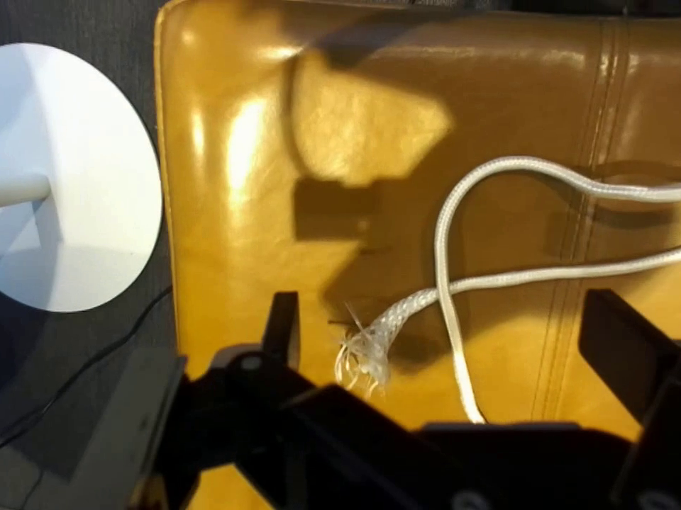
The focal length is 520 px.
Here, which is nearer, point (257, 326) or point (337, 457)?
point (337, 457)

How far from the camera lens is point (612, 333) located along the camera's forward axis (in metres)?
0.139

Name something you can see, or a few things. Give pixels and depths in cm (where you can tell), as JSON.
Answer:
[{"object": "tan leather chair seat", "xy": [236, 283], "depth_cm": 30.2}, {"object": "white braided rope", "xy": [534, 275]}]

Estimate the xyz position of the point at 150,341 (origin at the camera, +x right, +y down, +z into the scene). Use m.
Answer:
(-0.459, 0.210, 1.263)

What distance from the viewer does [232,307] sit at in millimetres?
305

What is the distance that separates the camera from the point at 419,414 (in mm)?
298

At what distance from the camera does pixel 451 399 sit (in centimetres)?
29.1

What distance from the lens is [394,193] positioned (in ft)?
0.894

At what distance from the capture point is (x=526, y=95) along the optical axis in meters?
0.249

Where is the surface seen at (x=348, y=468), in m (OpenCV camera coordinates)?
(0.001, 0.033, 0.081)

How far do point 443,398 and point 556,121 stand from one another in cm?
15.8

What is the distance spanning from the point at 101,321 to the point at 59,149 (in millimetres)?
417

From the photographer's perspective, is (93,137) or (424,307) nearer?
(424,307)

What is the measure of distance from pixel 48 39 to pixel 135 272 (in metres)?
0.539

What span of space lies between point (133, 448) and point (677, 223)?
254 millimetres

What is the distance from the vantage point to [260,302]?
30.1cm

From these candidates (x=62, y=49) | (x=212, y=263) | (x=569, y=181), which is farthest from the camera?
(x=62, y=49)

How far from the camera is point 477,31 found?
0.823ft
